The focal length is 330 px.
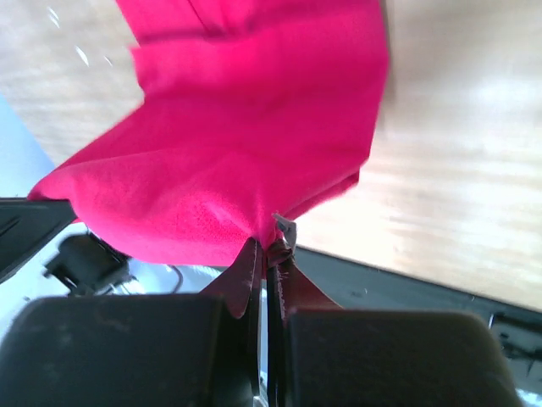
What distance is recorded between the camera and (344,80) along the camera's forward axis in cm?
20.5

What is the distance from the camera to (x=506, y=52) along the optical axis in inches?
6.28

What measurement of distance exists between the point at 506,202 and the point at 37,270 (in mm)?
859

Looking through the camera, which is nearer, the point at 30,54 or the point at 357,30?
the point at 357,30

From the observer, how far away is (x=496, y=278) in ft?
0.807

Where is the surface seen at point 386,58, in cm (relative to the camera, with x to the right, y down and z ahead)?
(6.5, -8.3, 18.8)

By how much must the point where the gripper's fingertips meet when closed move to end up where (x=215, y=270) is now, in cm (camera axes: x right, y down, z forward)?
(-8.7, 8.9, 37.3)

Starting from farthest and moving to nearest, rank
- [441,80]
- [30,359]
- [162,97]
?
[162,97] → [441,80] → [30,359]

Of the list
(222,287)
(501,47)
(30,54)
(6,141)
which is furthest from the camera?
(6,141)

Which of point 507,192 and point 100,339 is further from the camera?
point 507,192

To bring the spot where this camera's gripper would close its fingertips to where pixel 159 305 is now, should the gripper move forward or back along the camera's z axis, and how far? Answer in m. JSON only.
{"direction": "back", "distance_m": 0.115}

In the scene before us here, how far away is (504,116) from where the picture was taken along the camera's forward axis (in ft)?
0.581

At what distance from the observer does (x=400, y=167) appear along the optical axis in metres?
0.232

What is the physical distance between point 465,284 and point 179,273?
49.8 centimetres

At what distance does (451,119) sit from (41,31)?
44.3 cm

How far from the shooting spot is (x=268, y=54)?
22.1cm

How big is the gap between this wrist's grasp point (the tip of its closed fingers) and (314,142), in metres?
0.093

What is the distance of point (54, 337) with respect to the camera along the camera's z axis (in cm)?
3.2

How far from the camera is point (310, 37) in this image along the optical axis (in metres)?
0.198

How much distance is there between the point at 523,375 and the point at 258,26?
348mm

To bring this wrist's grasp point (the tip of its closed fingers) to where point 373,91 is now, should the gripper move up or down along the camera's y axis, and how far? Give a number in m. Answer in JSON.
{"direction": "up", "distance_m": 0.085}

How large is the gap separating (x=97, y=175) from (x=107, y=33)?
0.184 m

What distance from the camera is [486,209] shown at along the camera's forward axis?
21.6 centimetres

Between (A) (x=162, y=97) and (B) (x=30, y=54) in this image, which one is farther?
(B) (x=30, y=54)

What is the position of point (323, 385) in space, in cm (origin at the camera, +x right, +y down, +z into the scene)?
(0.5, 1.6, 2.9)

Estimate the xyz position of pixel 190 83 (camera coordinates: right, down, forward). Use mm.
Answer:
(-66, -98, 270)

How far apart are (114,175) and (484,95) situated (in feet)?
0.729
